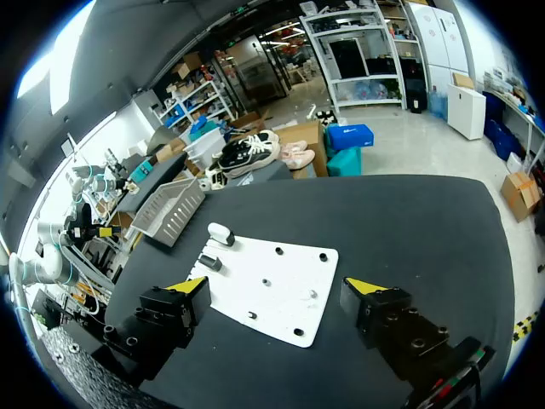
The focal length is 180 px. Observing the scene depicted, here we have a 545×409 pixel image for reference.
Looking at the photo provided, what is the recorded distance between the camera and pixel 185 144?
2.175 meters

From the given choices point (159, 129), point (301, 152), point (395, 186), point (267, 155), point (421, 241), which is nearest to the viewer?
point (421, 241)

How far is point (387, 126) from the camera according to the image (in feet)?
5.837

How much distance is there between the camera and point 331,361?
0.169 metres

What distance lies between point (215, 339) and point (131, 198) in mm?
1831

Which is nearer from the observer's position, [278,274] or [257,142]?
[278,274]

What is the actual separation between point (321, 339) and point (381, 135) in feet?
7.238

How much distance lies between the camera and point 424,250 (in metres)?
0.208

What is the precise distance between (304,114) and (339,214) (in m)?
3.157

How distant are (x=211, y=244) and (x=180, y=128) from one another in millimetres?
4739

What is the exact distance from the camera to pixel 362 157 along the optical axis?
157.1cm

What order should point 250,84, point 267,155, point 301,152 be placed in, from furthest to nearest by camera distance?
point 250,84, point 301,152, point 267,155

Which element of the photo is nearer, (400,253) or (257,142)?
(400,253)

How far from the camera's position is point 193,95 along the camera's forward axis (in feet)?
10.209

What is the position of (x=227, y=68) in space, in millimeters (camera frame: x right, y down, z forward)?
(-962, -2885, 2605)

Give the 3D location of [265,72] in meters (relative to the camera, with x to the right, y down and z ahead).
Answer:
(-0.306, -3.903, 3.840)

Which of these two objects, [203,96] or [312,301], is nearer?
[312,301]

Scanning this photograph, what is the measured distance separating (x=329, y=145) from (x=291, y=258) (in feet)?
3.934

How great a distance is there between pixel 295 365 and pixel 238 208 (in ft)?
1.262

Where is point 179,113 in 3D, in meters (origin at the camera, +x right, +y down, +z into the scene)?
(-2.399, -2.480, 3.468)

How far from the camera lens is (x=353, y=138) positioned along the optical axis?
1126 millimetres

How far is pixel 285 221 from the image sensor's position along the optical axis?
37.0 cm

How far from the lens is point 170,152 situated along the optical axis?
195.0 centimetres
